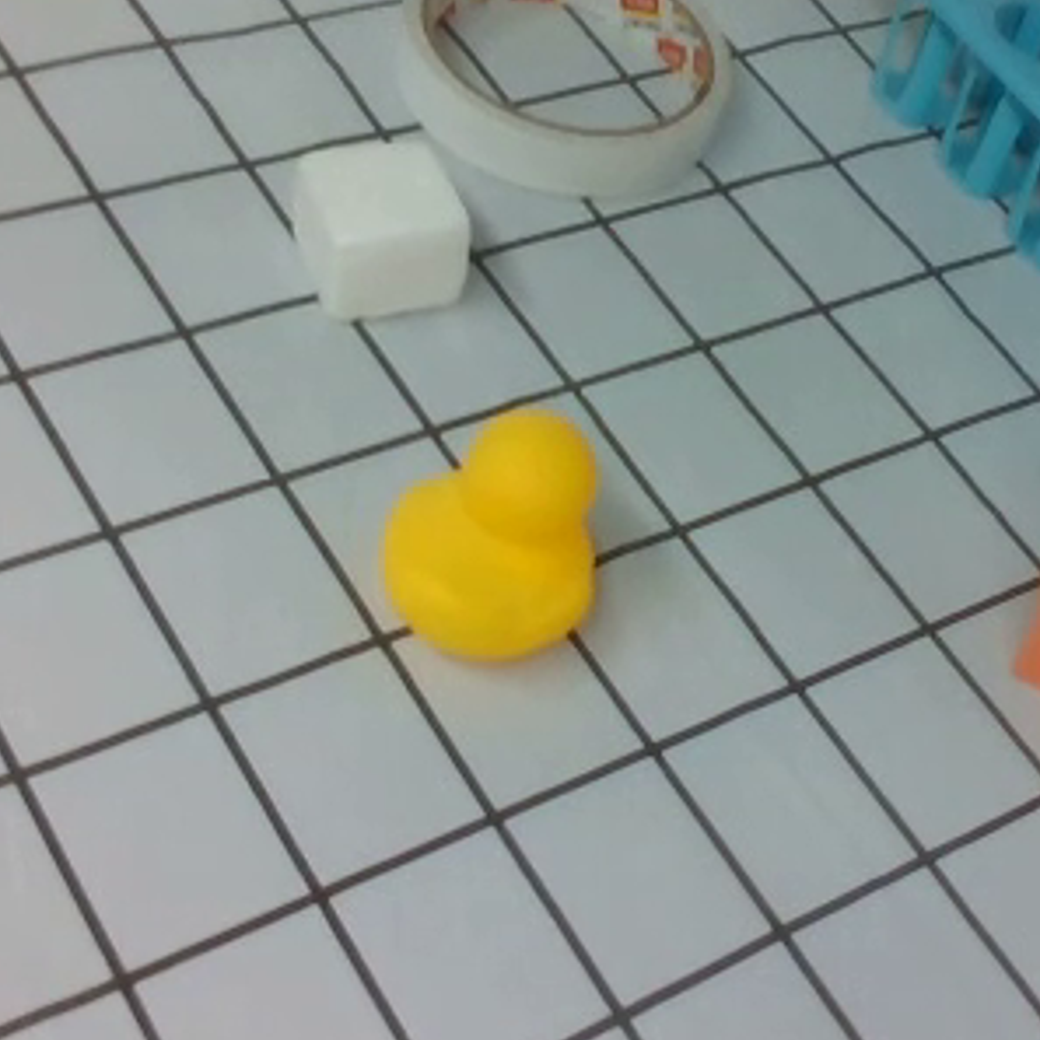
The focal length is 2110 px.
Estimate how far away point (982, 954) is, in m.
0.44
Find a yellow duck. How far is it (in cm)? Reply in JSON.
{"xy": [491, 555], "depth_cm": 44.8}
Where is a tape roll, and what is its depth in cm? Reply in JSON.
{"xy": [520, 148], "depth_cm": 56.2}
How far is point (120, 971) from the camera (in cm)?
39.2
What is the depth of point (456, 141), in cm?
57.0
